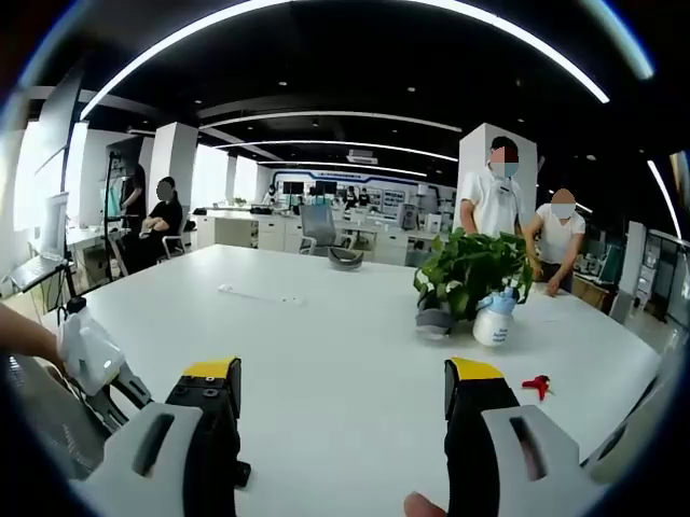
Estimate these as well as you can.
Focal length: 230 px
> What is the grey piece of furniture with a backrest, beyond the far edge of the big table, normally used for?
Sitting on
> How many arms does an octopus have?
Eight
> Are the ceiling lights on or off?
On
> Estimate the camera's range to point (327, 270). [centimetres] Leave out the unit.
102
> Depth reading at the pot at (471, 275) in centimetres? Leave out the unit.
51
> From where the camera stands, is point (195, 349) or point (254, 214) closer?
point (195, 349)
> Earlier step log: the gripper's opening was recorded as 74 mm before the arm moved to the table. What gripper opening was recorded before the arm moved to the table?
74 mm
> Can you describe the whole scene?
This is a wide fisheye view of an open office with a black ceiling, curved-looking light strips and white pillars. A large white table fills the foreground, with a leafy green plant, a white container and a small red object on it. Several people are around the room, and two gripper fingers with yellow tips show at the bottom.
